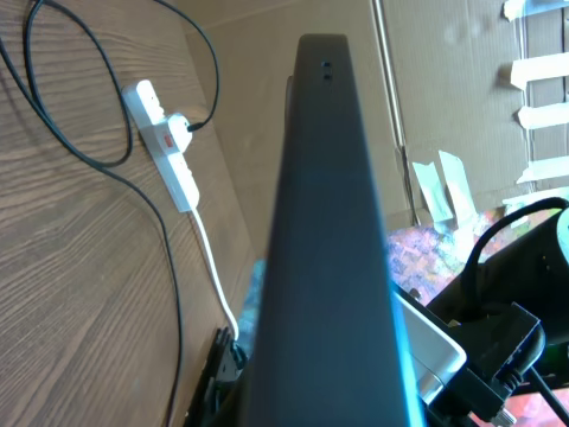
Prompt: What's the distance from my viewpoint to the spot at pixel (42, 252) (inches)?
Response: 13.0 in.

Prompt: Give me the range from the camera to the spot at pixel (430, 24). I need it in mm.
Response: 858 mm.

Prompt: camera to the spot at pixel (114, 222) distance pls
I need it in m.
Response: 0.444 m.

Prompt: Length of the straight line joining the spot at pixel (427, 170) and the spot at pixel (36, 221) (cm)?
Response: 87.6 cm.

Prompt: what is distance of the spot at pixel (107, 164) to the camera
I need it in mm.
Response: 455 mm.

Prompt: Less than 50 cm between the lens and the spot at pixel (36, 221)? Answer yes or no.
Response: Yes.

